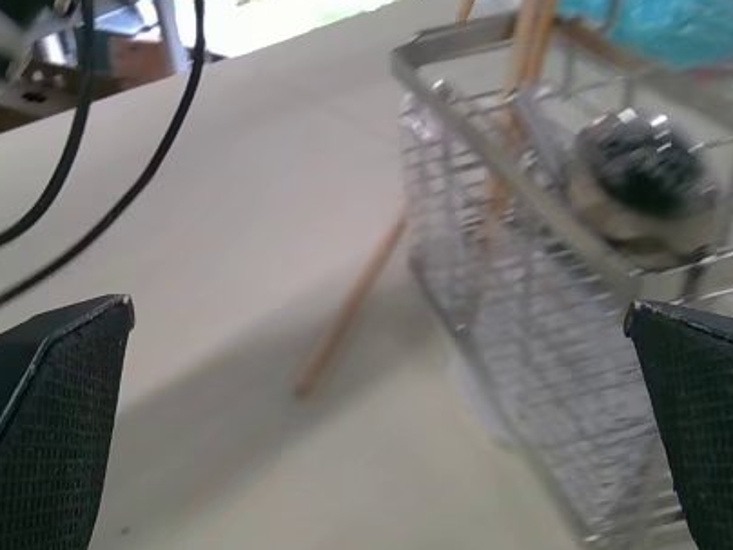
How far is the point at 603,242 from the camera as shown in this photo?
19.4 centimetres

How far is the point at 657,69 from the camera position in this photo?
0.906 feet

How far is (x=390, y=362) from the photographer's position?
14.83 inches

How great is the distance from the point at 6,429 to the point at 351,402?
0.300 meters

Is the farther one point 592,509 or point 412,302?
point 412,302

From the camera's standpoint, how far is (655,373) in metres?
0.101

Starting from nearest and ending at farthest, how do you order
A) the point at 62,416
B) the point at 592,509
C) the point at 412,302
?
the point at 62,416 → the point at 592,509 → the point at 412,302

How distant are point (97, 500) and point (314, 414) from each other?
27.0 centimetres

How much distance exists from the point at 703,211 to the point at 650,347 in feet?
0.312

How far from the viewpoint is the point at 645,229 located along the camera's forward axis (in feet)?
0.613

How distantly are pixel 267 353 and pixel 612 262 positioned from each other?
0.760 feet

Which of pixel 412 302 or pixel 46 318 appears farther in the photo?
pixel 412 302

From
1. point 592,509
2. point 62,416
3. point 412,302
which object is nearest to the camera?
point 62,416

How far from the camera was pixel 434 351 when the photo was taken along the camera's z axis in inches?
15.05

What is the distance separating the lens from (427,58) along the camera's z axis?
13.00 inches

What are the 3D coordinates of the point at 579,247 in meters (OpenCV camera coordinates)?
(0.056, -0.007, 0.201)

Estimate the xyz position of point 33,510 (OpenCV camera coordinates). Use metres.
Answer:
(-0.032, 0.022, 0.064)

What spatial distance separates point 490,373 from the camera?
0.351m

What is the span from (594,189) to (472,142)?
71mm

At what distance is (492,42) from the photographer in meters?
0.334

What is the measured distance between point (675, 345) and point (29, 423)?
7.7 cm

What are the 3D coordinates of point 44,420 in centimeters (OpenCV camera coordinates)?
(-3.2, 1.4, 6.7)

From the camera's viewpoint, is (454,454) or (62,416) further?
(454,454)
